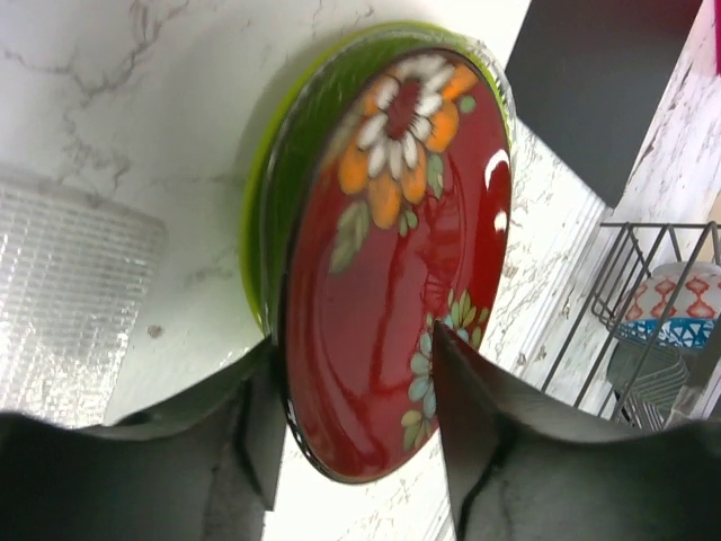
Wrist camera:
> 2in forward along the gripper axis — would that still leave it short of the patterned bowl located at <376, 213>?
No.
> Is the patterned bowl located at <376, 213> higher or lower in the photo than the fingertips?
Higher.
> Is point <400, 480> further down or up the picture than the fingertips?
Down.
